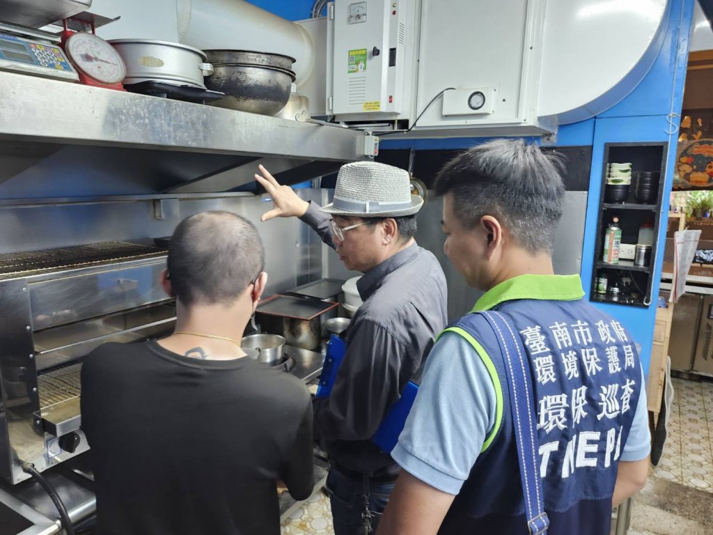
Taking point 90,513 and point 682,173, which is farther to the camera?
point 682,173

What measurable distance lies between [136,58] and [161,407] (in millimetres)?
766

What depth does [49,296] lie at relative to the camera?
3.54 ft

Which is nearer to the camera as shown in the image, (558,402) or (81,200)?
(558,402)

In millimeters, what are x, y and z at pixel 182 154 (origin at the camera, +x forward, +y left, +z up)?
(1673, 618, 398)

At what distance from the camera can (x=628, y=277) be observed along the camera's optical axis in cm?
233

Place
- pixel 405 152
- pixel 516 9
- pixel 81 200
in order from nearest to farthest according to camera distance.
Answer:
pixel 81 200, pixel 516 9, pixel 405 152

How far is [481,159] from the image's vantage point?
30.5 inches

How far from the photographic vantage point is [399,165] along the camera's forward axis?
276cm

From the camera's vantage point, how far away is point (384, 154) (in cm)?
279

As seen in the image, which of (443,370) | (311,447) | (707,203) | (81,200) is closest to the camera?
(443,370)

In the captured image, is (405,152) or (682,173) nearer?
(405,152)

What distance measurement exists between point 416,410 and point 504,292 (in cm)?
23

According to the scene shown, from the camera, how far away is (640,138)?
2162mm

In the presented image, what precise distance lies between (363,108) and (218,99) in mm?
1031

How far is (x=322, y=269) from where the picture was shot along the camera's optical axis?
2.86 metres

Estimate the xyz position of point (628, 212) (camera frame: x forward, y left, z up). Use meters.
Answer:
(2.30, -1.32, 0.27)

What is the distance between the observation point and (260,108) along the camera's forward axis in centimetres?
128

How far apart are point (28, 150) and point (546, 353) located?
129cm

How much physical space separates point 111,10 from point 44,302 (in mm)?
744

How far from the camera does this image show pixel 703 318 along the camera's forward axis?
11.4ft

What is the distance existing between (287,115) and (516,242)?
3.30 ft

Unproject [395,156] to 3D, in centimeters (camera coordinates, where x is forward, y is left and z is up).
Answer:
(276, -23, 65)
